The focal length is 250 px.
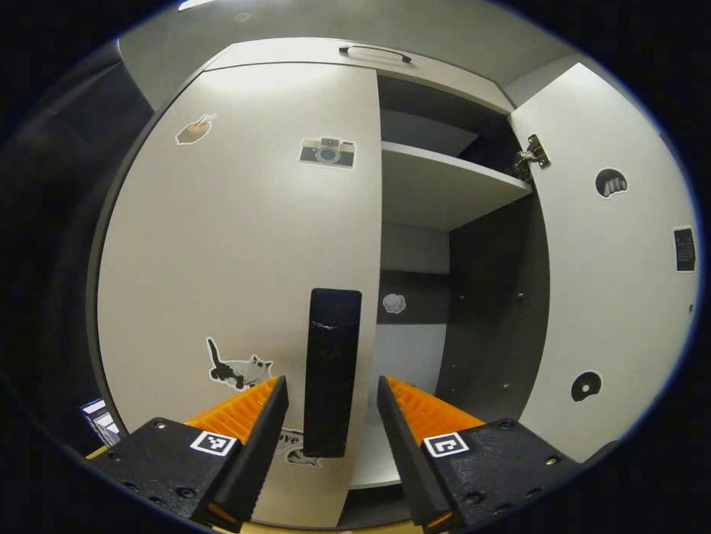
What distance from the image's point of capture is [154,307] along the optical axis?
0.143m

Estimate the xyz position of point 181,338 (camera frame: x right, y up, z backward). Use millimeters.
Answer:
(-131, -62, -144)

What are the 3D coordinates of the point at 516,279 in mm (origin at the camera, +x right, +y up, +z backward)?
(241, -20, -309)

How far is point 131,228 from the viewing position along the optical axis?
0.146 meters

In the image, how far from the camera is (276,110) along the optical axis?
0.615 ft

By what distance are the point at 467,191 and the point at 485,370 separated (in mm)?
329

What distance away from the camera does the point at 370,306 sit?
0.174 metres

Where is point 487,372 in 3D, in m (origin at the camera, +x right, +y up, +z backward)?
(0.229, -0.202, -0.339)

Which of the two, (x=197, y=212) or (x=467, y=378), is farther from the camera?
(x=467, y=378)

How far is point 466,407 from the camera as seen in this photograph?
36.2cm

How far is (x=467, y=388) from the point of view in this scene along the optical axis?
1.255ft

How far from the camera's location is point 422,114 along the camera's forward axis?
0.324 m

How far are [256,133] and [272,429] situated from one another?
10.05 inches

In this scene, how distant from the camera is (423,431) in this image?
0.267ft

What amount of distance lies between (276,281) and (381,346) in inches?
15.43

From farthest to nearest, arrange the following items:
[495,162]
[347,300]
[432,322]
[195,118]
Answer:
1. [432,322]
2. [495,162]
3. [195,118]
4. [347,300]

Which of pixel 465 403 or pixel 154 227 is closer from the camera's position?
pixel 154 227

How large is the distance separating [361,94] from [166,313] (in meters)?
0.308

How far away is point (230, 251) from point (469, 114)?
41.4 cm

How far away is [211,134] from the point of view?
0.565 feet

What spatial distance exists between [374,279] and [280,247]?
0.073 m

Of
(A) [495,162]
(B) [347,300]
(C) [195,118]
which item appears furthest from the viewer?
(A) [495,162]

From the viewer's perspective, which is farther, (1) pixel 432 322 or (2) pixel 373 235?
(1) pixel 432 322
